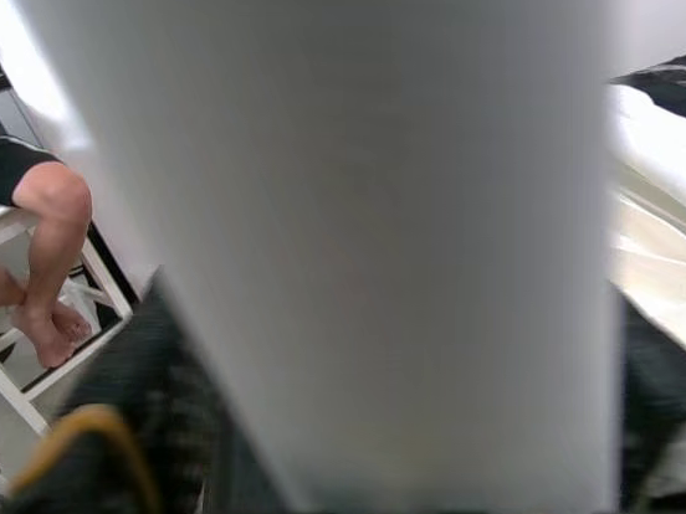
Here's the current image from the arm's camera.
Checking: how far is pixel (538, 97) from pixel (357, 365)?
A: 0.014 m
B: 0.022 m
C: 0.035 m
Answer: C
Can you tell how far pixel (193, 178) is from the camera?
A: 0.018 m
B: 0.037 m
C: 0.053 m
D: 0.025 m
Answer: C
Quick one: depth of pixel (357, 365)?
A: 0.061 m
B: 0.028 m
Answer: A
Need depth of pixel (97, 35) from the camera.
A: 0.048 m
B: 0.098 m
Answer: A
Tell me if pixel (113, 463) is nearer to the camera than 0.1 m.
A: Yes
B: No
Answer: A
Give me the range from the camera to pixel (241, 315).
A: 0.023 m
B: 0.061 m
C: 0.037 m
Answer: B
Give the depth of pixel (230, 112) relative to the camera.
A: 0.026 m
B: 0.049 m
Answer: B
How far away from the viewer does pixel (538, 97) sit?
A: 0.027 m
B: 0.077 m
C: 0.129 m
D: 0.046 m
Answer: D
